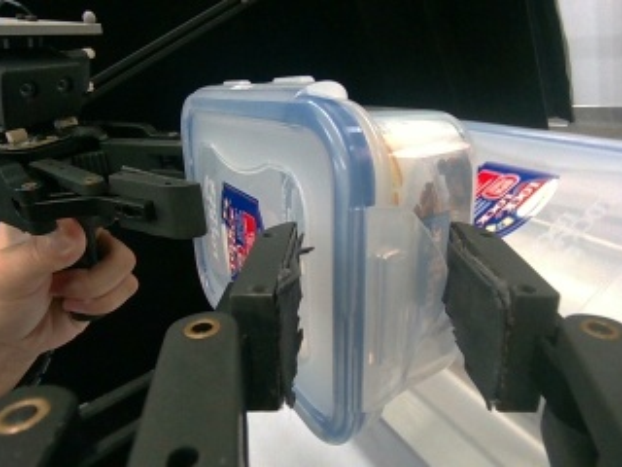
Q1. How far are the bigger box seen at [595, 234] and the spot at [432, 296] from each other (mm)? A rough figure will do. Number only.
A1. 90

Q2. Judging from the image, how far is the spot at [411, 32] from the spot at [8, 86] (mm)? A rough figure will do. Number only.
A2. 1323

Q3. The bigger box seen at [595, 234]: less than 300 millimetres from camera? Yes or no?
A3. yes

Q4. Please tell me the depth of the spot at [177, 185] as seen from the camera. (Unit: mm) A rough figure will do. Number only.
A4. 169

